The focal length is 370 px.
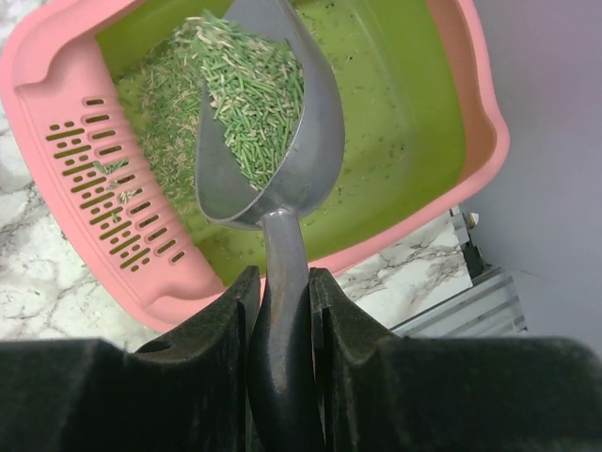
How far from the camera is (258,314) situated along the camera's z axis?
130 millimetres

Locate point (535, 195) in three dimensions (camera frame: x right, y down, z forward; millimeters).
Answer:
(238, -33, 374)

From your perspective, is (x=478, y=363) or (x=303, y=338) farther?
(x=303, y=338)

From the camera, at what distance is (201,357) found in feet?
0.203

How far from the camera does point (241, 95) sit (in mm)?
192

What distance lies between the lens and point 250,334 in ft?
0.369

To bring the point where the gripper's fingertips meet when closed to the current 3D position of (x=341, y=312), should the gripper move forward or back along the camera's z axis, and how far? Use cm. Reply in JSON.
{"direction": "back", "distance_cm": 5.4}

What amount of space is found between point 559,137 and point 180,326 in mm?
359

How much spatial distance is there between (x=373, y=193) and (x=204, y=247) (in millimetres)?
194

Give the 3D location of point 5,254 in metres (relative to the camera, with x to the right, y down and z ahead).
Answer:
(-0.281, 0.025, 0.346)

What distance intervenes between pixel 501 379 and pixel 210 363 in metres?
0.048

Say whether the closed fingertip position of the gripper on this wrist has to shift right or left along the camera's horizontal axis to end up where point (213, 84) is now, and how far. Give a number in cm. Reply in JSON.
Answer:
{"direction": "left", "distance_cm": 4.1}

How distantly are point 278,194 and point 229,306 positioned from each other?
0.180 feet

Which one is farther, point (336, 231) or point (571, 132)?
point (336, 231)

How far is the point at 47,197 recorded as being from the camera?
27.2 cm

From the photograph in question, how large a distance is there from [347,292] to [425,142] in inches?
7.44

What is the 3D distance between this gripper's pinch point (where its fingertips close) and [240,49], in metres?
0.125

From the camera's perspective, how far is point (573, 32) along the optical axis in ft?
0.891

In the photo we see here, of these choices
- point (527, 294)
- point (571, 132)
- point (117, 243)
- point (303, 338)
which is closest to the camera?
point (303, 338)

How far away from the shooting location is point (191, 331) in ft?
0.271

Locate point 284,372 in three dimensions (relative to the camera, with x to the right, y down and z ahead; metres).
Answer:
(-0.005, 0.039, 0.100)

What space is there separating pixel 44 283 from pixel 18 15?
0.804 ft

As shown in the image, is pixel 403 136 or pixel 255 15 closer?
pixel 255 15

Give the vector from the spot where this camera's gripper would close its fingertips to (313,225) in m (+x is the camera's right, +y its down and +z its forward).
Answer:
(0.019, -0.021, 0.258)

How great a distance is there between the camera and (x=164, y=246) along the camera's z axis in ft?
0.967

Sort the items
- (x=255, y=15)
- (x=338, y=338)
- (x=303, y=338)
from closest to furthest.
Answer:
(x=338, y=338) < (x=303, y=338) < (x=255, y=15)

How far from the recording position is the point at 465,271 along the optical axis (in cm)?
46.4
